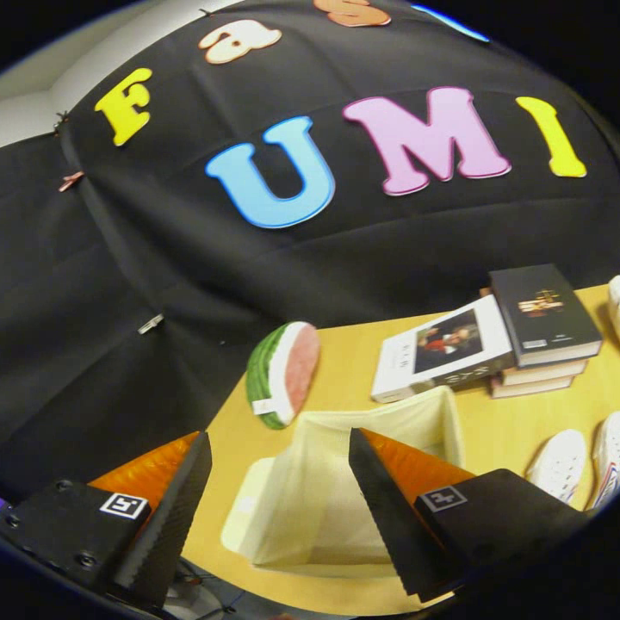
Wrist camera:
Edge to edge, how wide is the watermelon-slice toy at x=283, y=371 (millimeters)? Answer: 154mm
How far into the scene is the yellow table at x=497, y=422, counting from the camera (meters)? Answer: 0.337m
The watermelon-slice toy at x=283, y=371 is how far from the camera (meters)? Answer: 0.587m
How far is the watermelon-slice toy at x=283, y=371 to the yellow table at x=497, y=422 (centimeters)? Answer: 43.8cm
